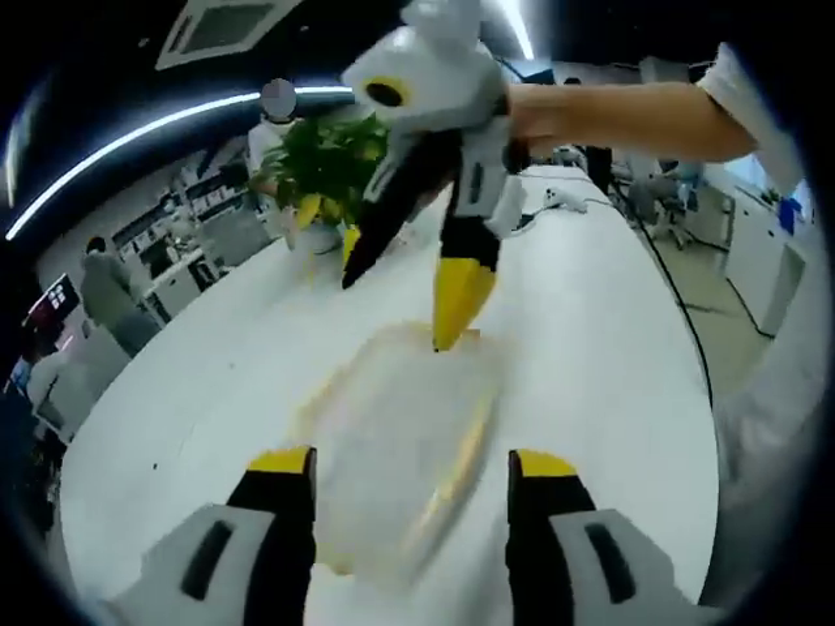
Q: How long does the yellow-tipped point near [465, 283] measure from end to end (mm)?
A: close to 36 mm
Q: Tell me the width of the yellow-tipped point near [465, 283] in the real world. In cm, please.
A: I'd estimate 2.3 cm.
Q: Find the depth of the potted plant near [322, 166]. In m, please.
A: Somewhere near 0.398 m.
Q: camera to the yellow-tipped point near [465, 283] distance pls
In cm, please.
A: Around 12.5 cm.
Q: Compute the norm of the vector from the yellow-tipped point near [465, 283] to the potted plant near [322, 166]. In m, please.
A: 0.412 m or so.
